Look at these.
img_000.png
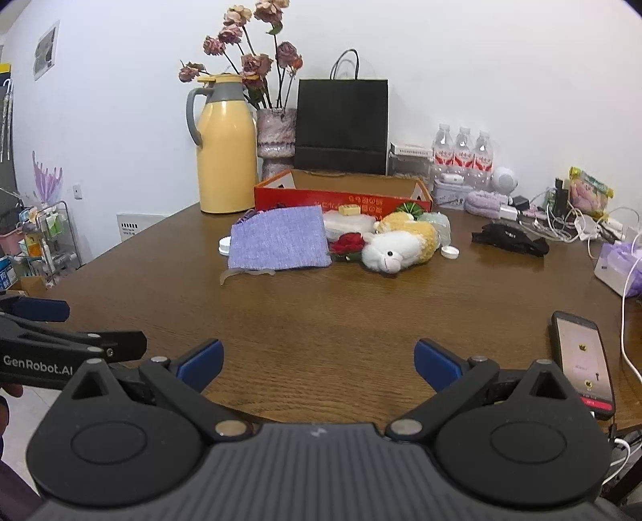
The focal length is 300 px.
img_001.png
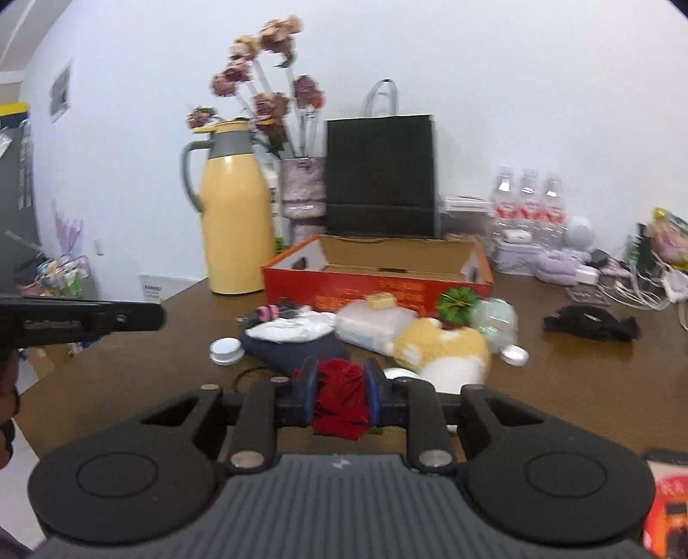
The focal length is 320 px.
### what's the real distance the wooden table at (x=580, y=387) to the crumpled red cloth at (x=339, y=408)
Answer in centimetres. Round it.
~31 centimetres

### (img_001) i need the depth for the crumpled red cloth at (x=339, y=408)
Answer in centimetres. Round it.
~11 centimetres

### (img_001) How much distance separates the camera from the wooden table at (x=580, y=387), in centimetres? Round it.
~27 centimetres

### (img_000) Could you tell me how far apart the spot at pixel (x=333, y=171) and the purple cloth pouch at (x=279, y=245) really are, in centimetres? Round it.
~45 centimetres

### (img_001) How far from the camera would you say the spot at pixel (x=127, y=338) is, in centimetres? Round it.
~41 centimetres

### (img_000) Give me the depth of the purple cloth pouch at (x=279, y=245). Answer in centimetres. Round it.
~40 centimetres

